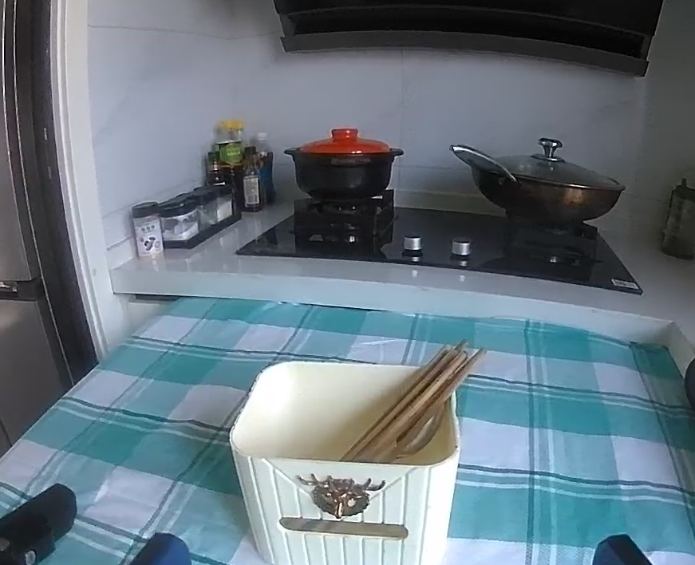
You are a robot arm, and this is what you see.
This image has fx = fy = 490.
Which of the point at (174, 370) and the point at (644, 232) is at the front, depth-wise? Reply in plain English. Between the point at (174, 370) and the point at (644, 232), the one that comes first in depth is the point at (174, 370).
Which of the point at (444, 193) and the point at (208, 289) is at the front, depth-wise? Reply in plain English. Between the point at (444, 193) and the point at (208, 289), the one that comes first in depth is the point at (208, 289).
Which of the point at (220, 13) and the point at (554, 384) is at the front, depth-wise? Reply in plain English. Between the point at (220, 13) and the point at (554, 384), the one that comes first in depth is the point at (554, 384).
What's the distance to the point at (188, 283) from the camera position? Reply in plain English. From where the picture was taken, the point at (188, 283) is about 86.9 centimeters away.
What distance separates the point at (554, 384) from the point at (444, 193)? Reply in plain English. Measured point to point, the point at (554, 384) and the point at (444, 193) are 76.4 centimeters apart.
